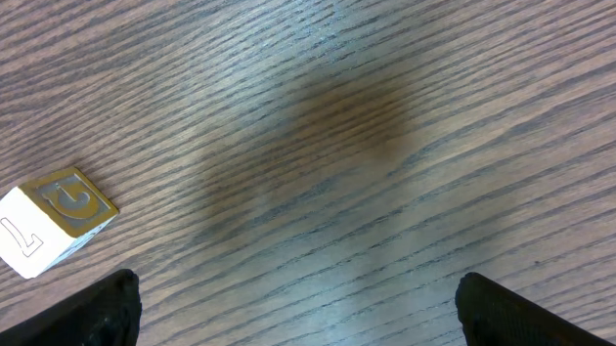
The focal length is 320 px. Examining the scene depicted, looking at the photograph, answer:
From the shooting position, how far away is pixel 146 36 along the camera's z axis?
0.429 ft

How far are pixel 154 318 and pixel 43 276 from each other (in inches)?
2.43

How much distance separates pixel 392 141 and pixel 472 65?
0.141 ft

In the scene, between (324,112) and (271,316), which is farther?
(271,316)

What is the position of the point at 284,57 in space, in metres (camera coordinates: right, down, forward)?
(-0.010, -0.048, 0.130)

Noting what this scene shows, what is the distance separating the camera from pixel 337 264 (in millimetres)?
152

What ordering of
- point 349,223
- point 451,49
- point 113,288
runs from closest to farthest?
point 113,288 < point 451,49 < point 349,223

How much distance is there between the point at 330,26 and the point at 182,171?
0.295 feet

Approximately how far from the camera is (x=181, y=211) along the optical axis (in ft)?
0.491

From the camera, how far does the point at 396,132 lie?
135 millimetres

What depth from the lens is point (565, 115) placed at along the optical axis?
13.0 cm

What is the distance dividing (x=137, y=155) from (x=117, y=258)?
0.056m

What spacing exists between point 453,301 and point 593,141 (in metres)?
0.093

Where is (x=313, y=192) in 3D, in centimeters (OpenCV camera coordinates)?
(0.2, 0.9, 14.4)

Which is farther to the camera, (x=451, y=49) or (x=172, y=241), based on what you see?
(x=172, y=241)

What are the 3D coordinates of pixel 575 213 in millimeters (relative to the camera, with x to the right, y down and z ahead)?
(119, 18, 140)

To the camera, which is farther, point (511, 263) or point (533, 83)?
point (511, 263)

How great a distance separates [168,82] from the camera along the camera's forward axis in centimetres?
13.5

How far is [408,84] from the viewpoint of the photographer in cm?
13.0

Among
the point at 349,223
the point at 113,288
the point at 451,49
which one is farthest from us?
the point at 349,223

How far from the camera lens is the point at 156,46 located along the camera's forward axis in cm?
13.1

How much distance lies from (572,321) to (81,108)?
0.251 meters

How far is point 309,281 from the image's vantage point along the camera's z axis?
0.156m
